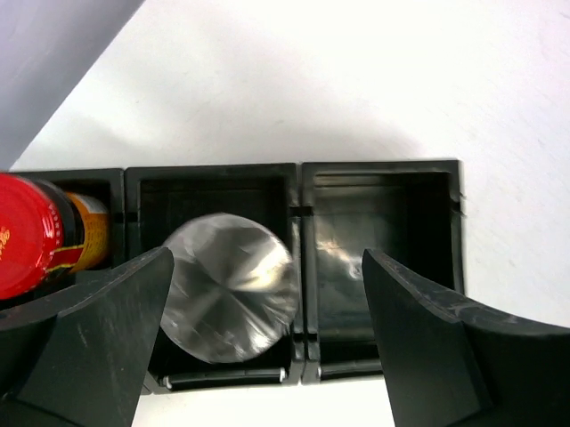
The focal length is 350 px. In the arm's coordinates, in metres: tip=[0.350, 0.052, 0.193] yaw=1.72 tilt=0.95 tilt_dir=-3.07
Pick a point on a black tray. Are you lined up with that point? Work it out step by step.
Black tray: at (383, 171)
Where the gripper would land, going straight down: (260, 252)
Error right in the image ≈ 0.089 m
Error up in the image ≈ 0.055 m
Image right, in the arm's axes = (cos(yaw), sin(yaw)) = (cos(1.72), sin(1.72)) = (-0.149, 0.989)
Image up, in the arm's axes = (-sin(yaw), cos(yaw)) = (-0.989, -0.149)
Move = error right · image right + error up · image up = 0.089 · (-0.149, 0.989) + 0.055 · (-0.989, -0.149) = (-0.068, 0.080) m
Target = tip + move = (0.350, 0.052) + (-0.068, 0.080) = (0.282, 0.132) m
Distance to move = √((-0.068)² + 0.080²) = 0.105 m
Lined up (within 0.02 m)? 0.105 ≥ 0.02, so no
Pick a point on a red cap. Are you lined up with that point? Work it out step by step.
Red cap: at (27, 233)
Where the gripper would land, going straight down: (260, 252)
Error right in the image ≈ -0.120 m
Error up in the image ≈ 0.009 m
Image right, in the arm's axes = (cos(yaw), sin(yaw)) = (cos(1.72), sin(1.72)) = (-0.149, 0.989)
Image up, in the arm's axes = (-sin(yaw), cos(yaw)) = (-0.989, -0.149)
Move = error right · image right + error up · image up = -0.120 · (-0.149, 0.989) + 0.009 · (-0.989, -0.149) = (0.009, -0.120) m
Target = tip + move = (0.350, 0.052) + (0.009, -0.120) = (0.359, -0.068) m
Distance to move = √(0.009² + (-0.120)²) = 0.120 m
Lined up (within 0.02 m)? 0.120 ≥ 0.02, so no
